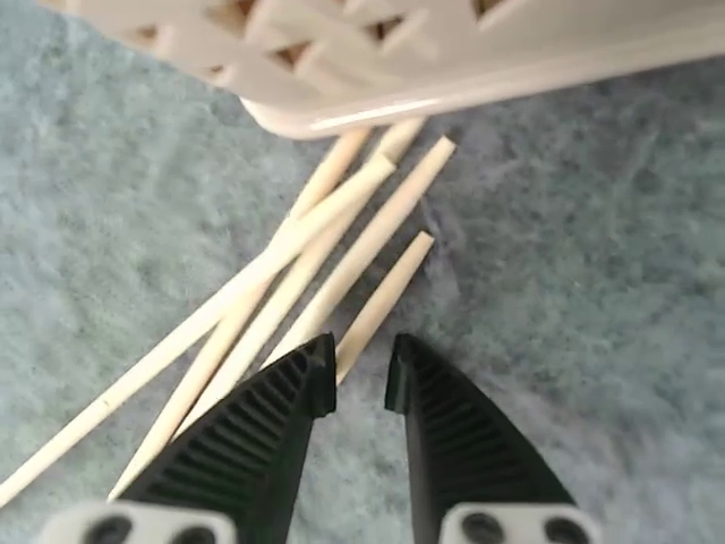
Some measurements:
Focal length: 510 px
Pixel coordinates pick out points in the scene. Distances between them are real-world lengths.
Question: how far point <416, 249> from point <659, 198>
Answer: about 1.9 inches

Question: I'm wondering how far point <681, 251> is from point <134, 83>.
Answer: about 5.4 inches

Question: Depth to point <517, 390>, please.
Answer: about 4.4 inches

Question: Give me the depth of point <27, 62>.
Answer: about 5.7 inches

Question: Measure how far point <27, 62> and point <517, 390> are from each other.
Answer: about 6.2 inches

Question: Is it more than 4 inches from the camera to point <134, 83>? (yes/no)
Answer: yes

